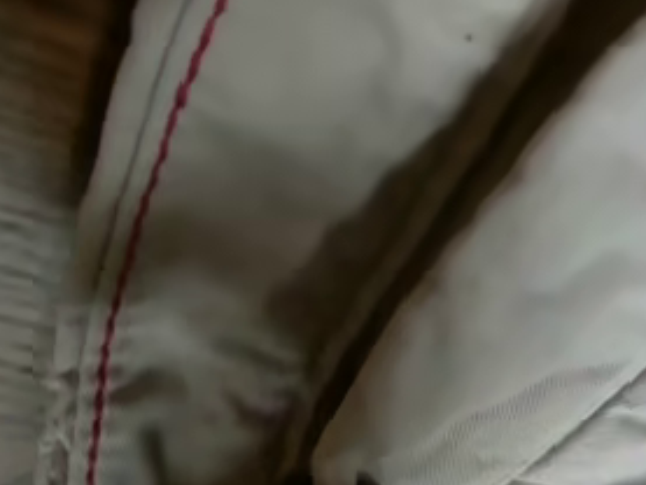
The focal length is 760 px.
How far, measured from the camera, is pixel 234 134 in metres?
0.086

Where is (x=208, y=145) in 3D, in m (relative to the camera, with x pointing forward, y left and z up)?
(0.087, 0.013, 0.011)

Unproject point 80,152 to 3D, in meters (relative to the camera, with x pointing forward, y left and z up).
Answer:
(0.085, 0.027, 0.010)

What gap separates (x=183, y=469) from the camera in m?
0.109

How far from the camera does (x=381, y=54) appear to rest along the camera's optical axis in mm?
82

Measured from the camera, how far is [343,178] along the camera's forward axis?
0.091m

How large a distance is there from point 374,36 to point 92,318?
4.9cm

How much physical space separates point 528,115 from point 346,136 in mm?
22

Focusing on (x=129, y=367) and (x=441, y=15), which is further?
(x=129, y=367)

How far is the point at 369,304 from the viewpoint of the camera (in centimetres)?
10.1

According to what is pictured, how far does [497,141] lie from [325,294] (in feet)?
0.097

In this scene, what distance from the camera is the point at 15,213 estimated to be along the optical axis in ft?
0.290

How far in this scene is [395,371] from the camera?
9.8 cm

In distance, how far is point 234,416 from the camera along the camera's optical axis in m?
0.106

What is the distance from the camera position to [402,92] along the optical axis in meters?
0.085

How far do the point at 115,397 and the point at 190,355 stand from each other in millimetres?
12

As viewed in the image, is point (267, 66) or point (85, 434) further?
point (85, 434)

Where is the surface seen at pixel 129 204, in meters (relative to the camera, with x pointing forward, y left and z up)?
(0.089, 0.022, 0.004)

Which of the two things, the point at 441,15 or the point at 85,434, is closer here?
the point at 441,15
